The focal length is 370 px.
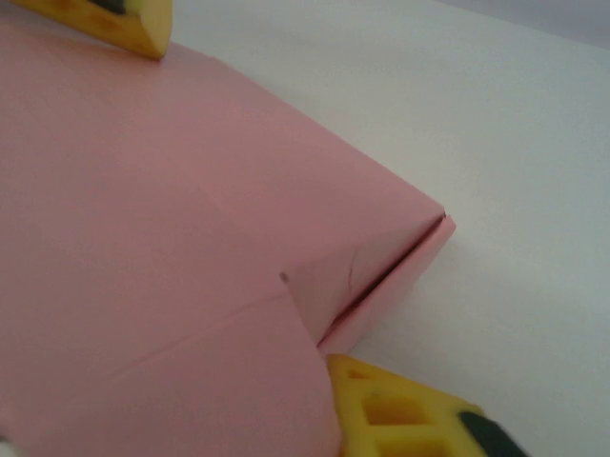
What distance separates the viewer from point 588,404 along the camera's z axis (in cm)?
13.7

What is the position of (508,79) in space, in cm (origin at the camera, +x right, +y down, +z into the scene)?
(16.2, -12.0, 29.6)

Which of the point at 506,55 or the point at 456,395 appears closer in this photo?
the point at 456,395

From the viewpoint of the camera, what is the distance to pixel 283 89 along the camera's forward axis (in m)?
0.257

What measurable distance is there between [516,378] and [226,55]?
27.2cm

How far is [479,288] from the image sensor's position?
0.544 ft

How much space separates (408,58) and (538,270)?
0.678 ft

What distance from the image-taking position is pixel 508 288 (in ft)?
0.548

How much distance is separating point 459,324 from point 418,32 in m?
0.290

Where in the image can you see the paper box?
[191,238]

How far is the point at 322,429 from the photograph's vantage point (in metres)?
0.057

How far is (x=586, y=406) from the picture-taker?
13.7 cm

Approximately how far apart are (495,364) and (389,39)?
28.2 cm

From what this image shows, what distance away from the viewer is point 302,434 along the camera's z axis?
0.177 ft

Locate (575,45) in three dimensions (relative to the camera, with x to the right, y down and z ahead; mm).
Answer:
(256, -175, 352)

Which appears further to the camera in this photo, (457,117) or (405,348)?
(457,117)

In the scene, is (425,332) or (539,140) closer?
(425,332)

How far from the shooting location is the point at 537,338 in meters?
0.153
